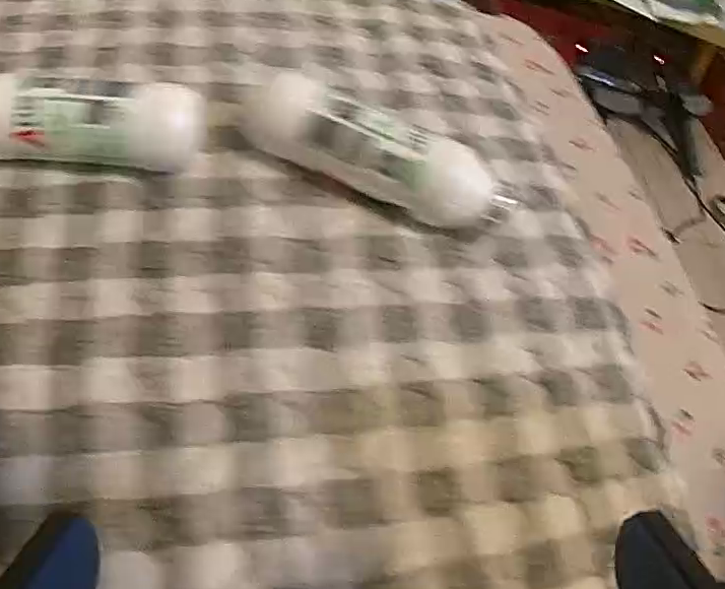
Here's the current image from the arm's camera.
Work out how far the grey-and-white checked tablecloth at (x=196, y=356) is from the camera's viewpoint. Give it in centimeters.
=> 21.1 cm.
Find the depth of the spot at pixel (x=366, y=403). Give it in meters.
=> 0.216 m.
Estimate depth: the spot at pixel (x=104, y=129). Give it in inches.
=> 8.8 in.
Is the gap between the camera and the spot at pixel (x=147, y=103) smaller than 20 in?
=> Yes.
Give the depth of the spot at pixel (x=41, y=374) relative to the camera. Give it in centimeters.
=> 19.3 cm.
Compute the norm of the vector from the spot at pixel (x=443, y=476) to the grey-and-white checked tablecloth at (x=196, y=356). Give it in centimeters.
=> 9.5 cm.
